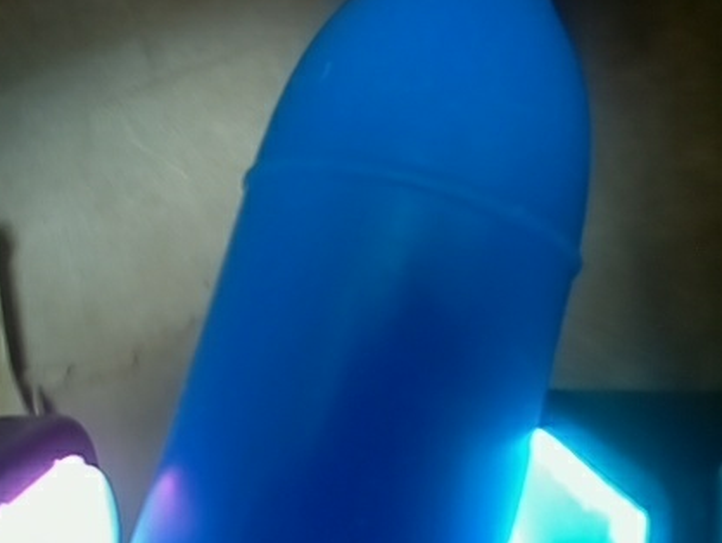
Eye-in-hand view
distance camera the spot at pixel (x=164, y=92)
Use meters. About 0.131 meters.
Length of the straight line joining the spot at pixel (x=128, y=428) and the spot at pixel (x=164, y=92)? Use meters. About 0.082 meters.
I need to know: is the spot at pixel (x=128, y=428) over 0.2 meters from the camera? No.
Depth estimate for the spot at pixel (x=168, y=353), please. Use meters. About 0.134 meters.
